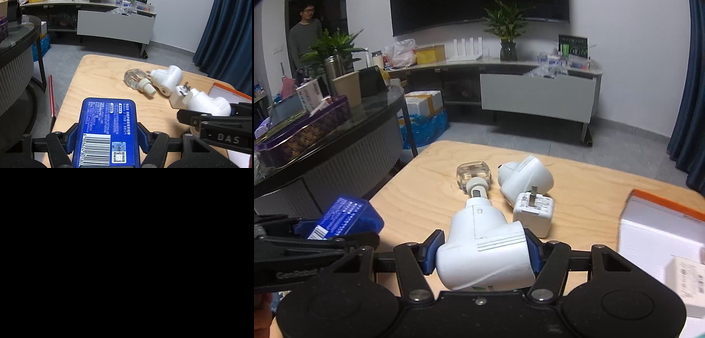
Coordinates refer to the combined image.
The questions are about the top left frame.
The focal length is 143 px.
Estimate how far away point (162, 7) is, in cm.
119.7
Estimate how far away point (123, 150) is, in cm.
10.6
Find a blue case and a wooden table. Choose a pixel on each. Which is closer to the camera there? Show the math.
Blue case: pixel (106, 125), depth ≈ 12.3 cm
Wooden table: pixel (101, 77), depth ≈ 30.7 cm
Compare the depths: 12.3 < 30.7
Answer: blue case
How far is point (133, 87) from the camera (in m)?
0.28
